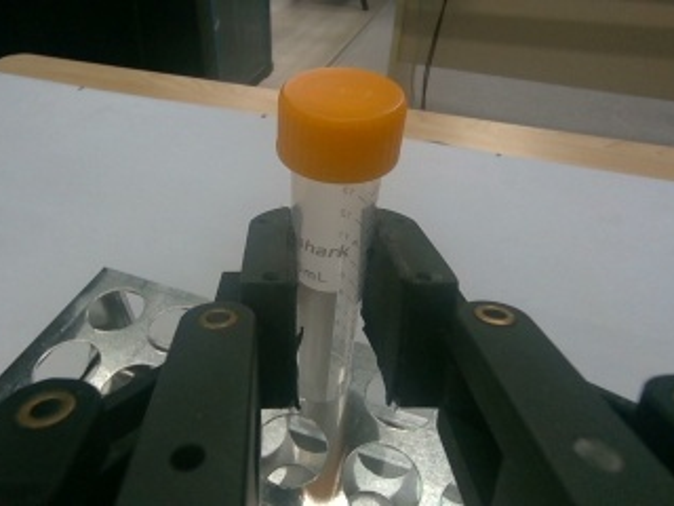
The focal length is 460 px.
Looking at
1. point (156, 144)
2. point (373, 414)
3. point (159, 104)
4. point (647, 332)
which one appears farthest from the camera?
point (159, 104)

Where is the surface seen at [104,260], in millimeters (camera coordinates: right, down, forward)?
(-140, 4, 263)

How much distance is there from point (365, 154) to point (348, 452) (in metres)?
0.071

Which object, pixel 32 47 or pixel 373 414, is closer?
pixel 373 414

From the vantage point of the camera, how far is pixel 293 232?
8.2 cm

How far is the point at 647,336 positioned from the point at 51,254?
0.335 metres

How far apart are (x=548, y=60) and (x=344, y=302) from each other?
153.2 cm

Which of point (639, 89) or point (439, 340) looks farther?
point (639, 89)

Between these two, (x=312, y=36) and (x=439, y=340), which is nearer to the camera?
(x=439, y=340)

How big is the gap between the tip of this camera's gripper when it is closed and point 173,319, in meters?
0.062

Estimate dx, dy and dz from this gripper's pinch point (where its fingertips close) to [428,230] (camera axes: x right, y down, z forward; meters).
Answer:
(0.059, -0.021, 0.188)

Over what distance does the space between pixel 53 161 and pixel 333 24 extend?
3.052 metres

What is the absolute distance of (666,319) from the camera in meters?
0.258

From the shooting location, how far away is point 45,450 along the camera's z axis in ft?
0.151

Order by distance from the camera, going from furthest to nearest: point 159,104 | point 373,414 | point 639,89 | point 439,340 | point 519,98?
point 519,98, point 639,89, point 159,104, point 373,414, point 439,340

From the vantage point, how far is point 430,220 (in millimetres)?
310

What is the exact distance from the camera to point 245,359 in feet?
0.197

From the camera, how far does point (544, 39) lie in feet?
4.424

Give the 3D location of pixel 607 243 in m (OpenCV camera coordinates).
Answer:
(0.169, -0.006, 0.302)

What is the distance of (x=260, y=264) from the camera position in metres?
0.075

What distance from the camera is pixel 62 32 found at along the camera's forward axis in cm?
111.6

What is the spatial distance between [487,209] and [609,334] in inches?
4.35

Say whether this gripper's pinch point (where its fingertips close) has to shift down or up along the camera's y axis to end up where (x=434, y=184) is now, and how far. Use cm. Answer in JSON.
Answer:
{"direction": "up", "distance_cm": 5.7}

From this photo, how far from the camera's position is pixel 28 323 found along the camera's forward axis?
0.225 metres

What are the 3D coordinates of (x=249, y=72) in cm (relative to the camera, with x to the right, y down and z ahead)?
(-36.5, -75.0, 187.7)

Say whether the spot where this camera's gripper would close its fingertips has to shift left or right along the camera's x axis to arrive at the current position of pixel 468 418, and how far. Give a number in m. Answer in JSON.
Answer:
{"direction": "right", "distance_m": 0.022}

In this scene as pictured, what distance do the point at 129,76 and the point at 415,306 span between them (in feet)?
1.810
